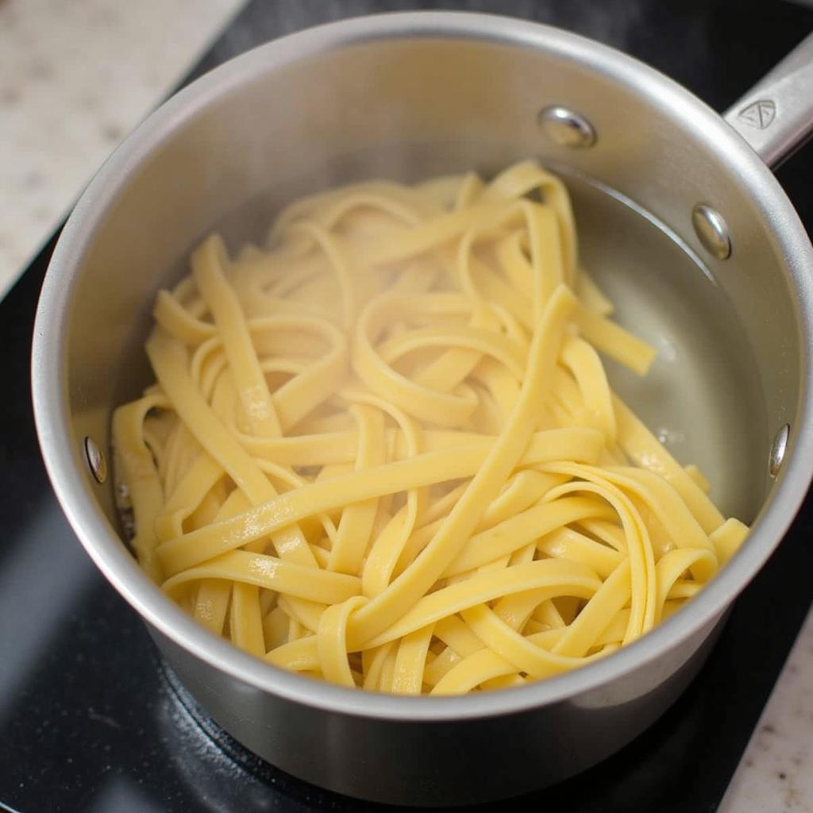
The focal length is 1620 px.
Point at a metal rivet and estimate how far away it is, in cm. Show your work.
Location: (567, 127)
Edge pixels: (539, 112), (595, 142)
Size in pixels = sqrt((595 - 539)^2 + (142 - 112)^2) = 64 px
Physical size ≈ 1.5 cm
Depth = focal length * physical size / size in pixels = 1620 * 1.5 / 64 = 38.0 cm
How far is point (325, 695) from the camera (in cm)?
27.7
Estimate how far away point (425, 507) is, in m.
0.356
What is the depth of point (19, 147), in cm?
42.2
